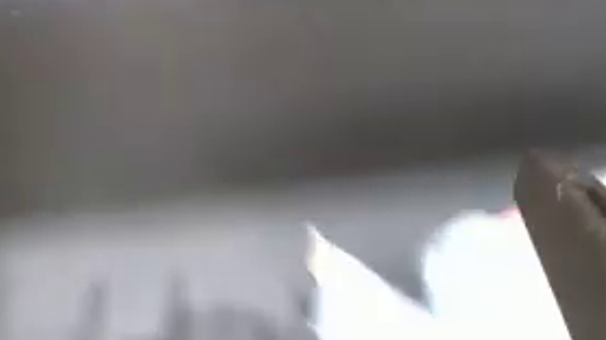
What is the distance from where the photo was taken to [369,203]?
0.36 meters

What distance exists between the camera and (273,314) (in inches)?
12.78

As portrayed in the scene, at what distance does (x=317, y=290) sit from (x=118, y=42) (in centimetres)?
19.8

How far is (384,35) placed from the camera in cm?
43.0

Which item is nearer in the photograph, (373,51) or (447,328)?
(447,328)

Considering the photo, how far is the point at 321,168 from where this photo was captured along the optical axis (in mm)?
373

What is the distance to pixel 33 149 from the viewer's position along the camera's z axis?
375mm

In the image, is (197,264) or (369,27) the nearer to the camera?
(197,264)

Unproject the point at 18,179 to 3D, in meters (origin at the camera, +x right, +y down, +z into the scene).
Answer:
(-0.151, 0.005, 0.363)

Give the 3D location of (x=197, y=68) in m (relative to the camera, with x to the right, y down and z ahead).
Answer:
(-0.062, -0.058, 0.412)

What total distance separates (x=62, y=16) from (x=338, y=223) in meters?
0.22

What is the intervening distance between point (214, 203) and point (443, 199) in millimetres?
113

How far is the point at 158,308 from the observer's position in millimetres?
324

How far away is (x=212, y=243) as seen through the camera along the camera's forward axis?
345 millimetres

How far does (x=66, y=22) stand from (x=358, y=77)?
0.18m

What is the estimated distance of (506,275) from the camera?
0.34 metres

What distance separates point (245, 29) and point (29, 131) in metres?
0.14

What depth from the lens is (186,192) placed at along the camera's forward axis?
362 mm

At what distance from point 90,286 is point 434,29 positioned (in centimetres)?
24.6

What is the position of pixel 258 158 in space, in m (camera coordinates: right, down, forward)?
(-0.025, -0.006, 0.376)
